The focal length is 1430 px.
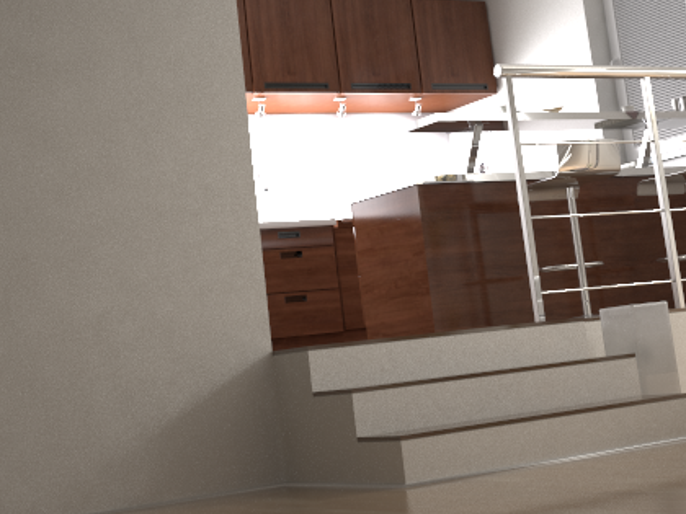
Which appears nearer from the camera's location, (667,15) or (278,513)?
(278,513)

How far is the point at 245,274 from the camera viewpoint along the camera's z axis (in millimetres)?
5011

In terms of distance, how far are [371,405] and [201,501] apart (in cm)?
63

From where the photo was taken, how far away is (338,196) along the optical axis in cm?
950

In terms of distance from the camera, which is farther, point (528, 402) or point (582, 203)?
point (582, 203)

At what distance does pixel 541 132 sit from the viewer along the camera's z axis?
30.0ft

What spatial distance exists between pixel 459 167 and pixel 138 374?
17.9 ft

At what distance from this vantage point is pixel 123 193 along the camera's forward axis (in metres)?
4.81

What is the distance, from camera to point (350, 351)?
4.90 meters

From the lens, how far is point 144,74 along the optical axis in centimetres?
490

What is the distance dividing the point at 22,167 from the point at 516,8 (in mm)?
5292

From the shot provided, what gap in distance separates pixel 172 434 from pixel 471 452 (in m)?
1.01

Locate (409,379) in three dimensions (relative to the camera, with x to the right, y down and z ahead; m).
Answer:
(0.23, 0.42, 5.01)

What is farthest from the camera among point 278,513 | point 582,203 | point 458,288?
point 582,203

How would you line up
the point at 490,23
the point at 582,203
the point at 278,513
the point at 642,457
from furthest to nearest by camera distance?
1. the point at 490,23
2. the point at 582,203
3. the point at 642,457
4. the point at 278,513

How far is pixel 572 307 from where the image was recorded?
24.3ft

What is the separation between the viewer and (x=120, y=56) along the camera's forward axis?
192 inches

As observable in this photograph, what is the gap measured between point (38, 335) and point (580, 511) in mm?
2044

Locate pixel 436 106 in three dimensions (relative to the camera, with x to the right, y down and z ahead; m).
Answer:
(0.64, -1.03, 9.75)

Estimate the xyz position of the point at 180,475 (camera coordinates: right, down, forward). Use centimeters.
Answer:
(-53, 71, 481)

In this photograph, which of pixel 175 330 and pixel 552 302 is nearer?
pixel 175 330

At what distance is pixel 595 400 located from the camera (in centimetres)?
510

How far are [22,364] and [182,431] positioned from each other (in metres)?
0.59
